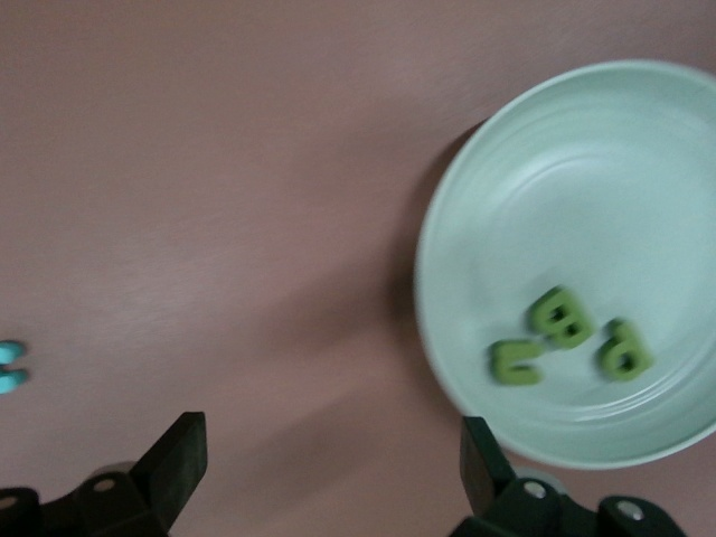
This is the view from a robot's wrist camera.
The side-to-side move that centers the gripper on the small green letter at x=557, y=316 is 0.114 m right.
To line the gripper up with the small green letter at x=557, y=316 in its own frame, it must move 0.034 m up.
